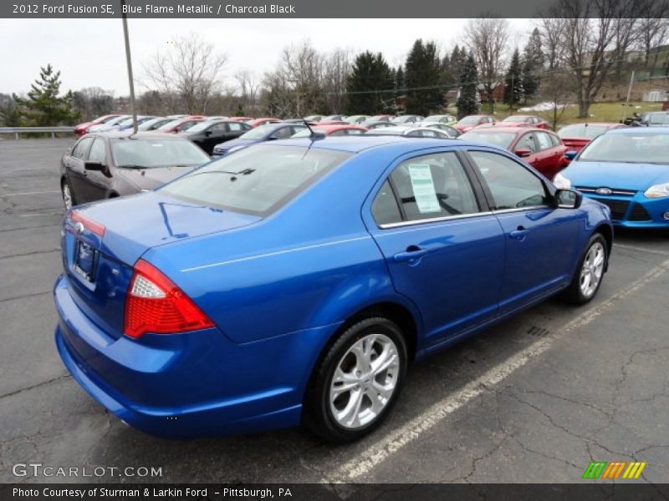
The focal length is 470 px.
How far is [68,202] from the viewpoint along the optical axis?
866cm

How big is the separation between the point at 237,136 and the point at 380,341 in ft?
54.7

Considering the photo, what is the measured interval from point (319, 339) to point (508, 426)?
137 centimetres

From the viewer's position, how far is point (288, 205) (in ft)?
7.89

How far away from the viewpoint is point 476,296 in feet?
10.3

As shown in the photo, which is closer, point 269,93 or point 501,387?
point 501,387

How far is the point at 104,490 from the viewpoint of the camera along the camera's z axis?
2254mm

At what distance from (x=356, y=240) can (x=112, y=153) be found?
5582 mm

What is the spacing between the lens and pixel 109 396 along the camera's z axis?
7.00 feet

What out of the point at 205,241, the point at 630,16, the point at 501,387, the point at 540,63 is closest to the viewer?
the point at 205,241

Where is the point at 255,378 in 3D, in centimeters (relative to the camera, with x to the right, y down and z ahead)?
(-35, 57, 211)

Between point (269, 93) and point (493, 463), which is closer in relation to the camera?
point (493, 463)

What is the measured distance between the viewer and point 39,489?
225 cm

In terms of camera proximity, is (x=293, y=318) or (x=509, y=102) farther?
(x=509, y=102)

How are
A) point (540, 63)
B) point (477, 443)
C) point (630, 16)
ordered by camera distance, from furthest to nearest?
point (540, 63) > point (630, 16) > point (477, 443)

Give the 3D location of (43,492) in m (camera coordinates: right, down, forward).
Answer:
(-1.37, 1.14, 2.23)

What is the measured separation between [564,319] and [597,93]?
56846mm

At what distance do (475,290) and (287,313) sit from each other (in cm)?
152

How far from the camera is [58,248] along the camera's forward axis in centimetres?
652

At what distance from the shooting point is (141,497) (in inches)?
87.4

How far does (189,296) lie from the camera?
1.92 meters

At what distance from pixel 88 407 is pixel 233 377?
1.42 meters

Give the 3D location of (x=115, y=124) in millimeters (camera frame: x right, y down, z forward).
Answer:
(-11872, -6833, 25688)
